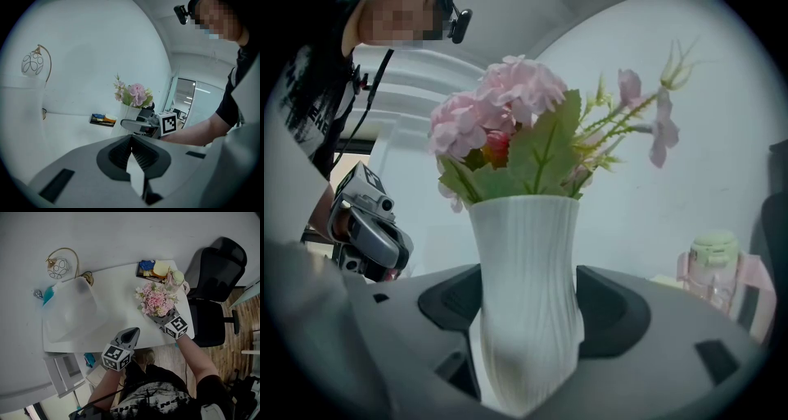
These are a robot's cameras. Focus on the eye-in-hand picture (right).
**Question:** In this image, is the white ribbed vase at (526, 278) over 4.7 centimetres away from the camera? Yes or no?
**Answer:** Yes.

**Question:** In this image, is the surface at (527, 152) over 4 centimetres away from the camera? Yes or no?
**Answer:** Yes.

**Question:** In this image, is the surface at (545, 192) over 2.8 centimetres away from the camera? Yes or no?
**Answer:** Yes.

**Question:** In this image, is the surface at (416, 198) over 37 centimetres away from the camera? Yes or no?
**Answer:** Yes.

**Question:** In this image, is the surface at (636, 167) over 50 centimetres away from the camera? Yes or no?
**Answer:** No.

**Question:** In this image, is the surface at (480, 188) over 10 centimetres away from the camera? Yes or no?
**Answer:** No.

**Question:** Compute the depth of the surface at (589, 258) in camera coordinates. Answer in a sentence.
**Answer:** The surface at (589, 258) appears at a camera distance of 43.7 centimetres.

